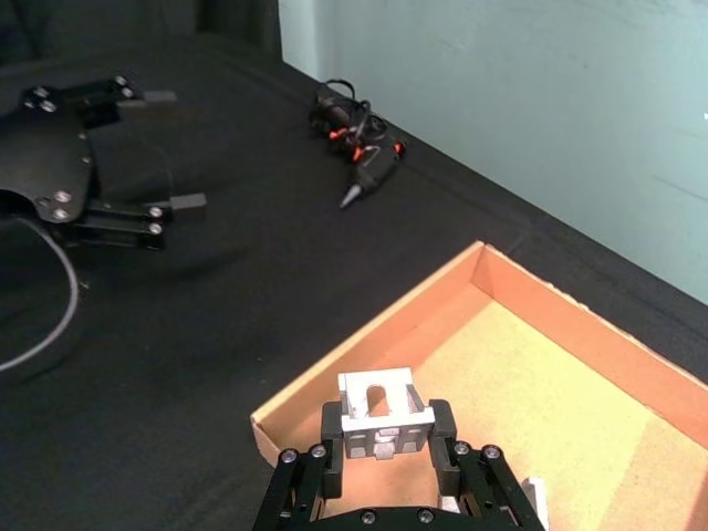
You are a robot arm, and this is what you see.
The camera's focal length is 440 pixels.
Q: What distance is the surface at 386,488 from the camera at? Reply in plain English.
A: The surface at 386,488 sits 9.0 in from the camera.
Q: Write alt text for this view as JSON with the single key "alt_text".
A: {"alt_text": "A robot gripper holds a small white part above an open cardboard box, with another robot arm and a cabled tool on the table behind."}
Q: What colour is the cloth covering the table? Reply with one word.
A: Black
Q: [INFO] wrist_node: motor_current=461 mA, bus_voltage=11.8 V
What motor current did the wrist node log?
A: The wrist node logged a motor current of 461 mA.
Q: Let me check the distance from the surface at 595,189 to the surface at 386,488. Reply in plain English.
A: The surface at 595,189 and the surface at 386,488 are 22.9 in apart.
Q: Range to the box wall seen at 377,331? Reply in plain English.
A: The depth of the box wall seen at 377,331 is 10.3 in.
Q: The surface at 123,154 from the box wall seen at 377,331, distance? Reply in plain English.
A: distance from the surface at 123,154 to the box wall seen at 377,331 is roughly 12.7 in
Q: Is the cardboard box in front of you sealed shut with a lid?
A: No, it's open at the top.
